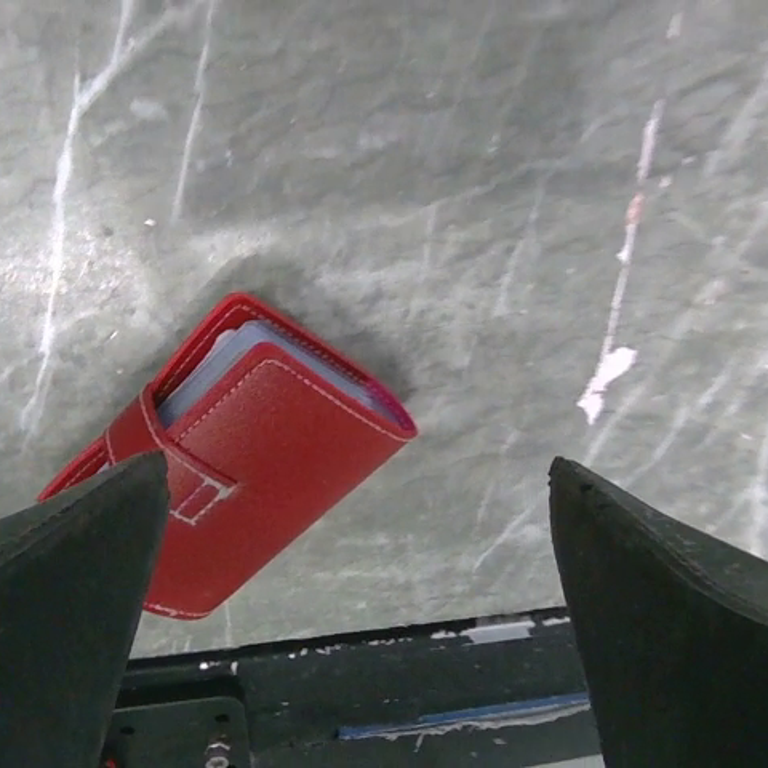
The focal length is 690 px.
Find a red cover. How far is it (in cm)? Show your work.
Position in the image: (274, 447)
Opposite edges: (152, 381), (299, 533)
Apparent size = √((299 − 152)² + (533 − 381)²) = 211 px
Real size ≈ 6.7 cm
Distance = focal length × real size / apparent size = 690 × 6.7 / 211 = 21.9 cm
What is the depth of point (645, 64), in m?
0.20
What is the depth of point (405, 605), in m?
0.30
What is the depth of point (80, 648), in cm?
10.7
